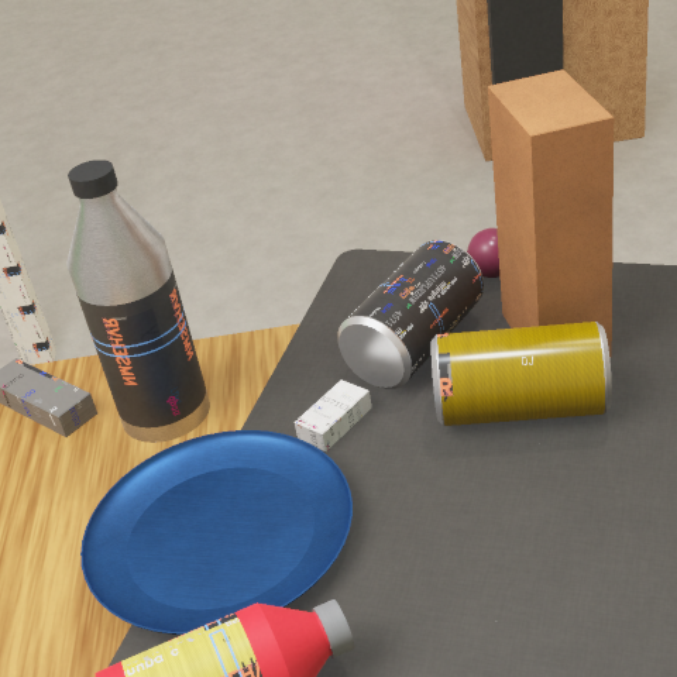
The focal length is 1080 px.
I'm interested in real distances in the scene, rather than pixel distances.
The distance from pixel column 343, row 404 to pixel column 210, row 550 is 6 in.
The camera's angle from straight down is 54°.
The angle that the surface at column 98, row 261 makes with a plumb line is 27°.
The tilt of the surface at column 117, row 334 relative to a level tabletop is 90°.
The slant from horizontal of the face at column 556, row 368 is 48°.
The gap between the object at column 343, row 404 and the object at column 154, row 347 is 3 in.
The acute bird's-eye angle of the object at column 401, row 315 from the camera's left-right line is 56°.
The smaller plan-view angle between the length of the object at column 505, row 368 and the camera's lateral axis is 3°.
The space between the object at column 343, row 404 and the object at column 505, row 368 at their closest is 2 in.
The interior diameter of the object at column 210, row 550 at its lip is 7 in.
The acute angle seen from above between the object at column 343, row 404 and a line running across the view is 51°.
